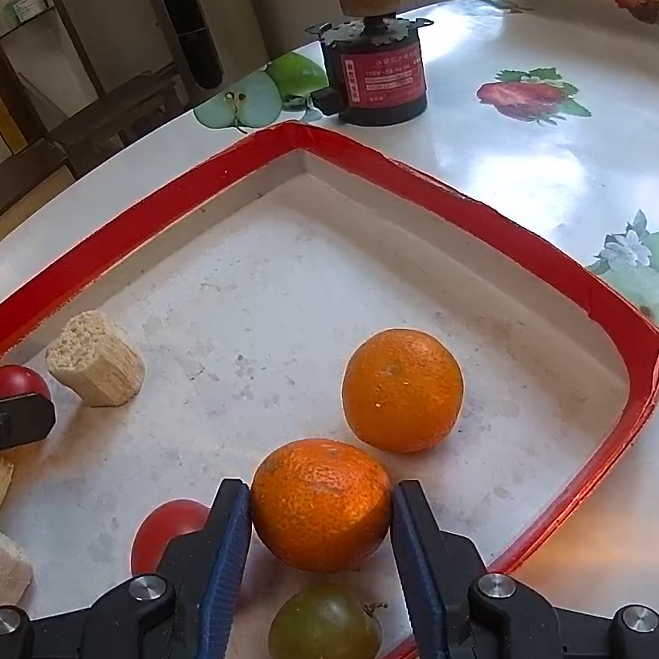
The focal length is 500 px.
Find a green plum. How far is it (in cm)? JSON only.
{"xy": [325, 631], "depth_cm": 10.3}
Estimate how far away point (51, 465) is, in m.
0.172
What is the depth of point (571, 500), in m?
0.102
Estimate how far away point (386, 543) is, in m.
0.132
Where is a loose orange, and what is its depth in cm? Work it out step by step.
Pixel: (403, 388)
Opposite edges: (390, 452), (414, 329)
Size in the image = sqrt((414 - 390)^2 + (452 - 329)^2) = 125 px
True size: about 3.4 cm
Depth = focal length * true size / size in the image = 500 * 3.4 / 125 = 13.6 cm
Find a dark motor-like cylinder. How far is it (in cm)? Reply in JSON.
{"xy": [381, 83], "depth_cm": 24.2}
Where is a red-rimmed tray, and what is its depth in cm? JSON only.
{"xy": [473, 208], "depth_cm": 16.2}
